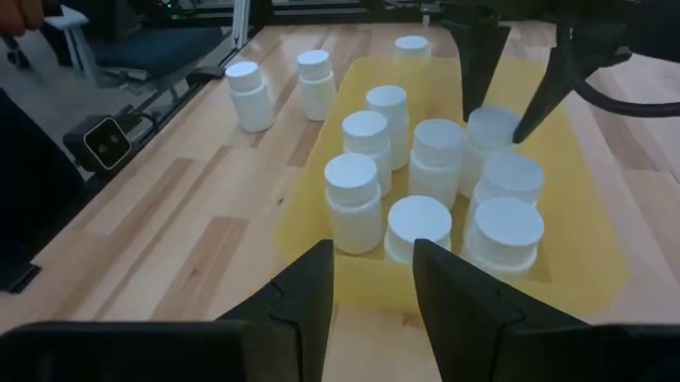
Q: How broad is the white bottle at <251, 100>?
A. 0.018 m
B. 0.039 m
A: B. 0.039 m
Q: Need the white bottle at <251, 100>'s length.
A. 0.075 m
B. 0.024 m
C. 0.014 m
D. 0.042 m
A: A. 0.075 m
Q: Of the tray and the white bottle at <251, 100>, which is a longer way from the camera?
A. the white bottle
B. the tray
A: A. the white bottle
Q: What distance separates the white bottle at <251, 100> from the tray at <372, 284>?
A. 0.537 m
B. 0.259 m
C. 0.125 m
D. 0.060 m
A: B. 0.259 m
